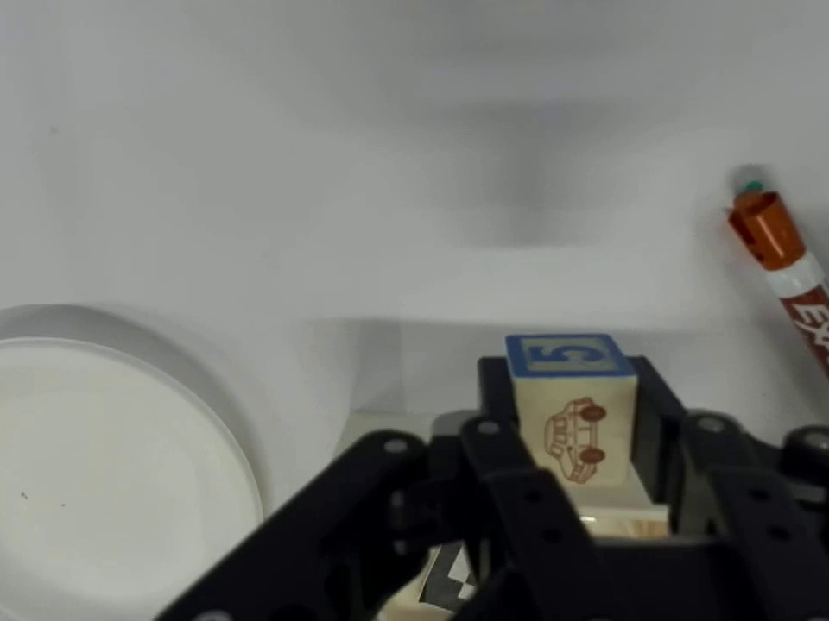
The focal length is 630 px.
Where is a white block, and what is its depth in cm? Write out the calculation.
Pixel: (578, 434)
Opposite edges: (571, 333), (574, 487)
Size in pixels = √((574 − 571)² + (487 − 333)²) = 154 px
Physical size ≈ 4.1 cm
Distance from the camera = focal length × physical size ÷ size in pixels = 630 × 4.1 ÷ 154 = 16.8 cm
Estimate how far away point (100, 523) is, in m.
0.272
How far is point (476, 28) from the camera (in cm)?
21.3
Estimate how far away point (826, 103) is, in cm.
21.7
